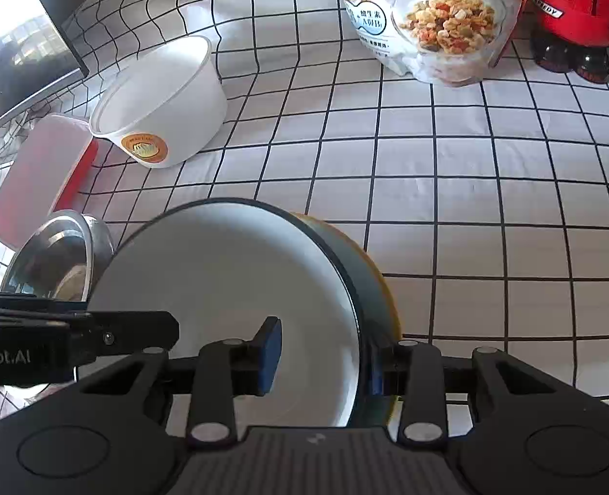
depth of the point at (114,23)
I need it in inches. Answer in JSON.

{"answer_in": 15.2}

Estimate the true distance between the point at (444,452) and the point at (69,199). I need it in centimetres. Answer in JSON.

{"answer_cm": 41.9}

